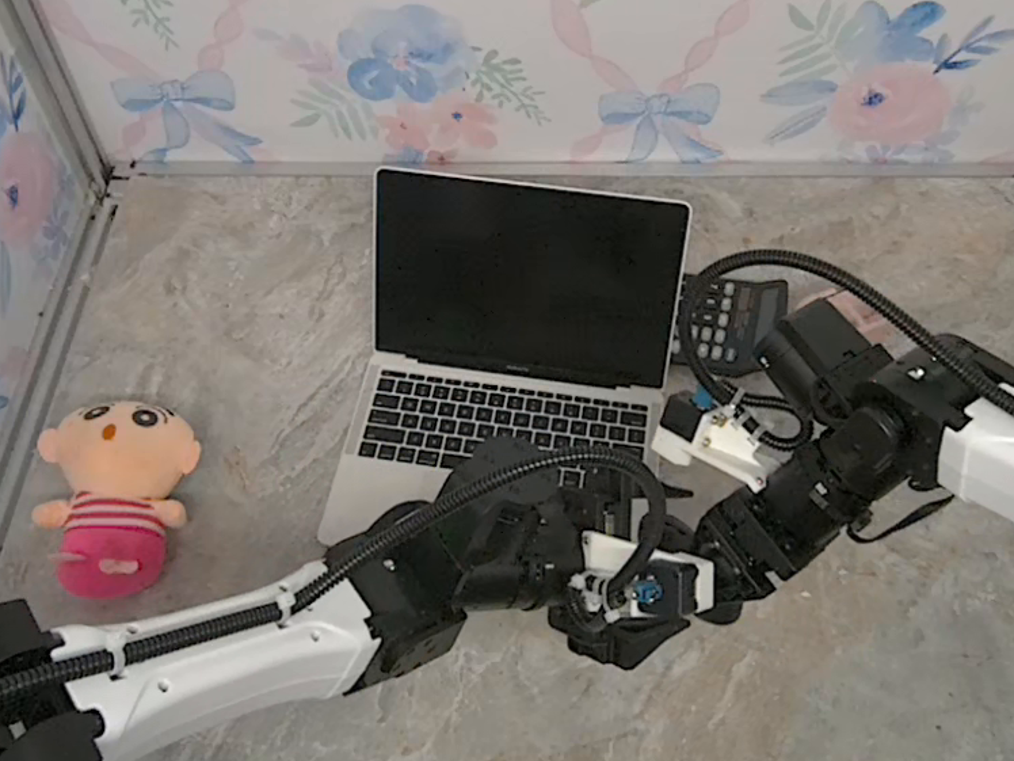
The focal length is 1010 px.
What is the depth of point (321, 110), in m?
1.20
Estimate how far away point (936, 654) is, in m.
0.87
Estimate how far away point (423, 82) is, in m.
1.17
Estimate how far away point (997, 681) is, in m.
0.85
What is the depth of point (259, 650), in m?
0.53
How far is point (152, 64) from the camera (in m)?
1.15
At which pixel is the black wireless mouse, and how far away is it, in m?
(622, 642), 0.696 m
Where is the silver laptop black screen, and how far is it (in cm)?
(563, 354), 103.7 cm
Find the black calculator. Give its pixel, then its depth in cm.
(731, 316), 106.1 cm
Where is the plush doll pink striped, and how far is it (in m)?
(124, 465), 0.898 m
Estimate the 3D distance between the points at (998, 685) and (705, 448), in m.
0.37
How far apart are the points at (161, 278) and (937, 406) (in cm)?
84.2
